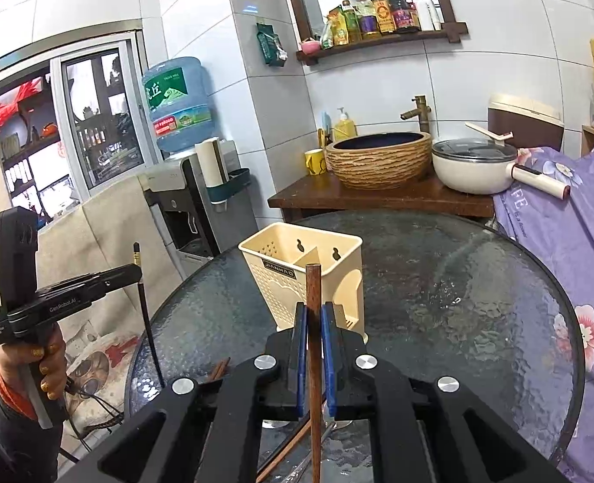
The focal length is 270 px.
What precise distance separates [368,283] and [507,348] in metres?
0.26

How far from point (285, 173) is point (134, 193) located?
0.70 meters

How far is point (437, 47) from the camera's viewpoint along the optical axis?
0.76 m

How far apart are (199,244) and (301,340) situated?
3.797 ft

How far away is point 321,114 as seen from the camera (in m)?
1.22

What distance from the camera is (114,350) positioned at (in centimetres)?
57.2

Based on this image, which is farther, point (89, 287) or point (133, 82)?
point (133, 82)

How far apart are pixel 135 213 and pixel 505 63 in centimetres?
170.9

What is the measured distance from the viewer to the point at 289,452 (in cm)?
22.4

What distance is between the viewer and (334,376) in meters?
0.07

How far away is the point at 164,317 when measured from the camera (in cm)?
50.0

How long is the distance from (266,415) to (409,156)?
2.709ft

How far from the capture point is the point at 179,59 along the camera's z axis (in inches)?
31.22

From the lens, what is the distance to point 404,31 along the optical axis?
71.7 centimetres

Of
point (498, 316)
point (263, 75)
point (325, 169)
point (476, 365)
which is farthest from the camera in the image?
point (325, 169)

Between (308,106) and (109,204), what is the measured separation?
1.04m

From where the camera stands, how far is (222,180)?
36.86 inches

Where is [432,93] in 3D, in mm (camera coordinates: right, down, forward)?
(553, -617, 885)

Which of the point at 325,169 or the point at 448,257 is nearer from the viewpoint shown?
the point at 448,257

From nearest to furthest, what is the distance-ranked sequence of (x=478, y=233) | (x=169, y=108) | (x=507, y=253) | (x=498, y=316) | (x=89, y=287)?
(x=89, y=287), (x=498, y=316), (x=507, y=253), (x=478, y=233), (x=169, y=108)

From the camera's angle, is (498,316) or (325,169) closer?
(498,316)

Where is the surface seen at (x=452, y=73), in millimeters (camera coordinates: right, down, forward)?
(615, -685, 786)

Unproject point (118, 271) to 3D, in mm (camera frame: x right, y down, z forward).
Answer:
(-173, 29, 215)
